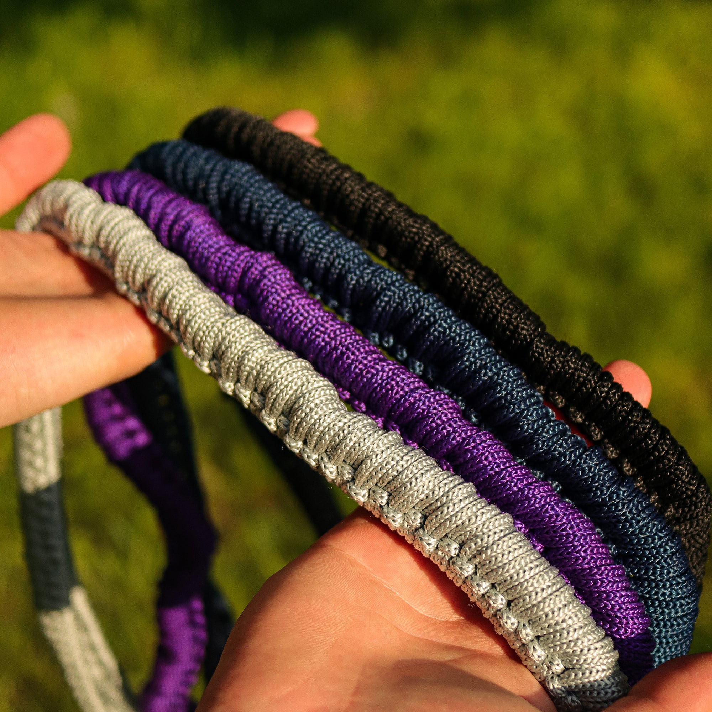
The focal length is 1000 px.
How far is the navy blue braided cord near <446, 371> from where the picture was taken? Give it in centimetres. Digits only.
30.9
